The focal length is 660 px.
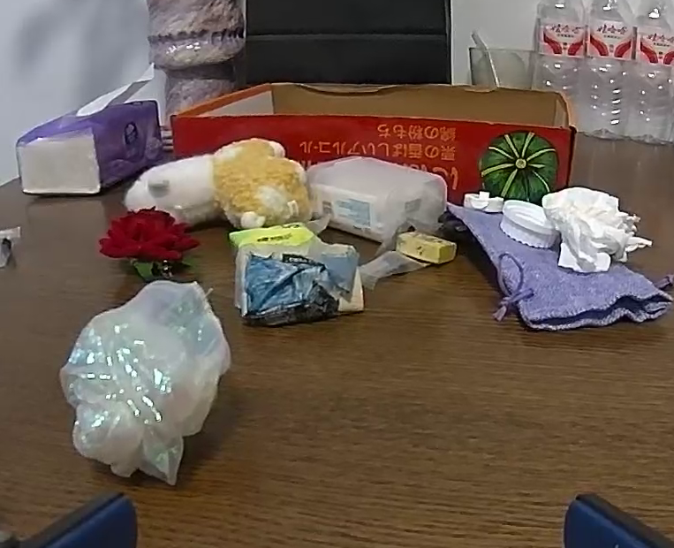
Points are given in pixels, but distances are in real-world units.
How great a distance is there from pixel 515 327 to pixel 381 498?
0.461 ft

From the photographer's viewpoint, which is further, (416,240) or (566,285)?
(416,240)

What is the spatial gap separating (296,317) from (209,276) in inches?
3.51

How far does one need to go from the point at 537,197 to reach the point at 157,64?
1.864 feet

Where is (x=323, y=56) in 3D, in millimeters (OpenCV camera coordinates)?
(-17, -270, 785)

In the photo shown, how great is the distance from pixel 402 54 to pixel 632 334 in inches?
21.16

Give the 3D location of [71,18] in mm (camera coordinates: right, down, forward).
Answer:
(-432, -428, 962)

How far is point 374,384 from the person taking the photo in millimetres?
280

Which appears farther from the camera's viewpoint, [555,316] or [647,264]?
[647,264]

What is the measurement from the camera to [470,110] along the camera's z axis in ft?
2.238

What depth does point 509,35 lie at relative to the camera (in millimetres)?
824

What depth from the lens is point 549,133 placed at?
0.457 m

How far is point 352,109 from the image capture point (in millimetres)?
717

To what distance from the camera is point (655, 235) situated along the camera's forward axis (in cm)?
44.9

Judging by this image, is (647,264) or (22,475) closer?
(22,475)

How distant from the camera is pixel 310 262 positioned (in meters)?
0.337

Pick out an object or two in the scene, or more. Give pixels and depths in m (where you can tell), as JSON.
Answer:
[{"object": "clear plastic box", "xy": [377, 197]}, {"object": "shiny iridescent bag", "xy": [143, 383], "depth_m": 0.213}, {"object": "red cardboard box", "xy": [377, 140], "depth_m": 0.495}, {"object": "blue-filled bag", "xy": [293, 285], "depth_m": 0.333}, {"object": "purple pouch", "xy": [571, 285], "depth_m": 0.337}, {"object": "plush sheep", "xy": [227, 184], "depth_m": 0.446}]

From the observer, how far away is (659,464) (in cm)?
22.0
